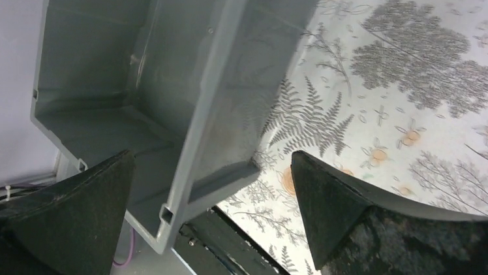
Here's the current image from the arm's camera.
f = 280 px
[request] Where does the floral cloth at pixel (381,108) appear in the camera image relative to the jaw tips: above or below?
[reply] Above.
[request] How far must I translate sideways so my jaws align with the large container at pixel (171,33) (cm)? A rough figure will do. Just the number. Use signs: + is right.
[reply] -7
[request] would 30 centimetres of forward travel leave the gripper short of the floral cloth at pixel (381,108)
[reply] No.
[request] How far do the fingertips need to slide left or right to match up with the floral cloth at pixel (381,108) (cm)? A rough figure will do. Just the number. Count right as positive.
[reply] 18
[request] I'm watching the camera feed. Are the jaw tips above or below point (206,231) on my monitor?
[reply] Above.
